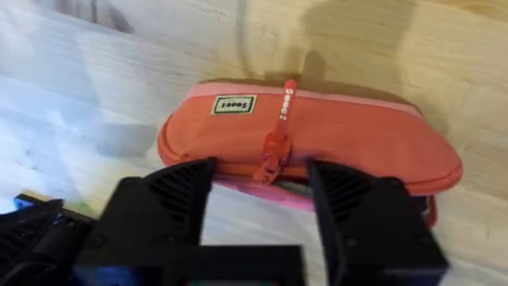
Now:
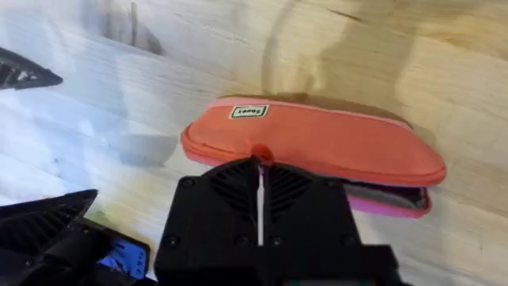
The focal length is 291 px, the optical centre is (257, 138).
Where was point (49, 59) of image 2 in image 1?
[1, 40]
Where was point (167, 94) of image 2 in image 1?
[140, 79]
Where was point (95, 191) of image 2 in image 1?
[60, 201]
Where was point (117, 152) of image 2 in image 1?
[93, 142]
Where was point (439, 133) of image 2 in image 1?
[451, 117]
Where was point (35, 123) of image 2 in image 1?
out of view
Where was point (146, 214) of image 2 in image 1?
hidden
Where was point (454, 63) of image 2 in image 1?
[474, 36]
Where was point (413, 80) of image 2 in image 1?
[424, 57]
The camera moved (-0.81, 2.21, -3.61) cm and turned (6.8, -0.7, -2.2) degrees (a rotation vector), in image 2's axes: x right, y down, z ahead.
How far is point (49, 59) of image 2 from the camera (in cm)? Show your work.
In image 1: (1, 40)
Lens distortion: small
With the camera's turn undone = (1, 40) rotated by (-6.8, 0.7, 2.2) degrees = (19, 69)
Shift in x = 19 - 49 = -30 px
Pixels from centre = 19 - 257 = -238 px
Depth = (focal length · move right - pixels from centre · move ahead) / shift = (291 · (-0.81) - (-238) · (-3.61)) / (-30) = (-235.71 - 859.18) / (-30) = -1094.89 / (-30) = 36.5 cm
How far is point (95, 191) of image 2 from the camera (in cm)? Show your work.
In image 1: (60, 201)
Lens distortion: small
With the camera's turn undone = (60, 201) rotated by (-6.8, 0.7, 2.2) degrees = (56, 230)
Shift in x = 56 - 95 = -39 px
Pixels from centre = 56 - 257 = -201 px
Depth = (focal length · move right - pixels from centre · move ahead) / shift = (291 · (-0.81) - (-201) · (-3.61)) / (-39) = (-235.71 - 725.61) / (-39) = -961.32 / (-39) = 24.6 cm
